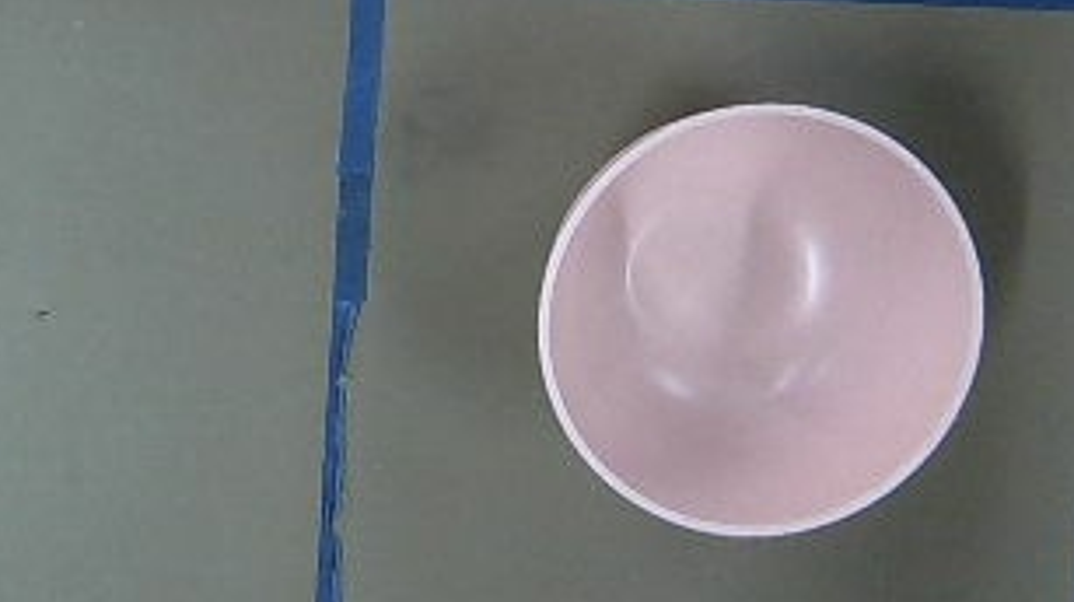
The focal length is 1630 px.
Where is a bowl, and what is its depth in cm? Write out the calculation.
Pixel: (764, 288)
Edges: (540, 320), (981, 320)
Span in pixels = 981 - 540 = 441 px
Physical span ≈ 12.1 cm
Distance = focal length · physical span / span in pixels = 1630 · 12.1 / 441 = 44.7 cm
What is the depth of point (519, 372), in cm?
49.9
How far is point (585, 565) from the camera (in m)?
0.508
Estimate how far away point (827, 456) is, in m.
0.472
